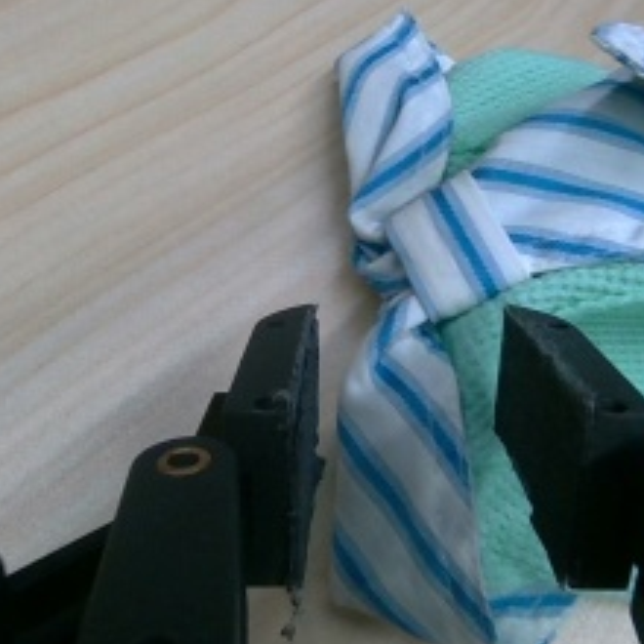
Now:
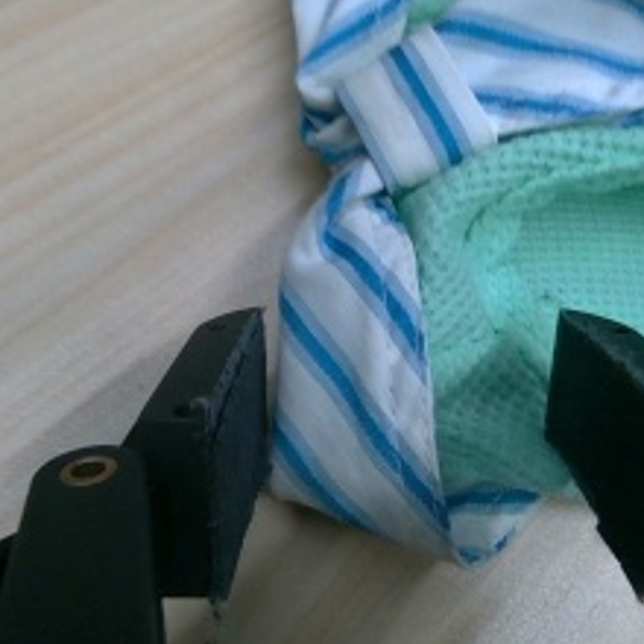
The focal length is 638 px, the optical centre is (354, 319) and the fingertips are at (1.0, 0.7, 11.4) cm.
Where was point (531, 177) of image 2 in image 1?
[559, 307]
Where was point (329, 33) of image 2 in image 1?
[378, 171]
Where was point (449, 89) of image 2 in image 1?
[484, 230]
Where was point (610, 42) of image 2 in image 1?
[634, 184]
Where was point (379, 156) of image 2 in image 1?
[421, 289]
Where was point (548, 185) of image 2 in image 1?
[576, 314]
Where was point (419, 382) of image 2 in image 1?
[464, 505]
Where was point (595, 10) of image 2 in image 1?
[620, 155]
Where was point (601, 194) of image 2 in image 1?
[626, 325]
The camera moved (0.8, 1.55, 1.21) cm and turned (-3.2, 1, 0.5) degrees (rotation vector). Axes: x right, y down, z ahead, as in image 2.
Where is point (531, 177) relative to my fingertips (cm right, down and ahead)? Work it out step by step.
In image 1: (559, 307)
Lens distortion: small
With the camera's turn undone = (559, 307) rotated by (3.2, -1, -0.5) degrees = (547, 270)
Disparity in y = 270 - 177 = 93 px
Pixels from centre = 270 - 319 = -49 px
Depth = (focal length · move down - pixels from centre · move ahead) / disparity = (638 · 1.55 - (-49) · 1.21) / 93 = (988.9 - (-59.29)) / 93 = 1048.19 / 93 = 11.3 cm
Right of the camera = (x - centre x) · depth / focal length = (531 - 354) · 11.3 / 638 = 3.1 cm
Down from the camera = (y - centre y) · depth / focal length = (177 - 319) · 11.3 / 638 = -2.5 cm
Offset = (right, down, depth) - fingertips = (3.1, -2.5, 11.3) - (1.0, 0.7, 11.4) = (2.1, -3.2, -0.1) cm
Is that point where the fingertips would close? no
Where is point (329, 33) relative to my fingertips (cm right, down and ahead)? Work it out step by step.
In image 1: (378, 171)
Lens distortion: small
With the camera's turn undone = (378, 171) rotated by (3.2, -1, -0.5) degrees = (366, 133)
Disparity in y = 133 - 33 = 100 px
Pixels from centre = 133 - 319 = -186 px
Depth = (focal length · move down - pixels from centre · move ahead) / disparity = (638 · 1.55 - (-186) · 1.21) / 100 = (988.9 - (-225.06)) / 100 = 1213.96 / 100 = 12.1 cm
Right of the camera = (x - centre x) · depth / focal length = (329 - 354) · 12.1 / 638 = -0.5 cm
Down from the camera = (y - centre y) · depth / focal length = (33 - 319) · 12.1 / 638 = -5.4 cm
Offset = (right, down, depth) - fingertips = (-0.5, -5.4, 12.1) - (1.0, 0.7, 11.4) = (-1.5, -6.1, 0.7) cm
Is that point where the fingertips would close? no
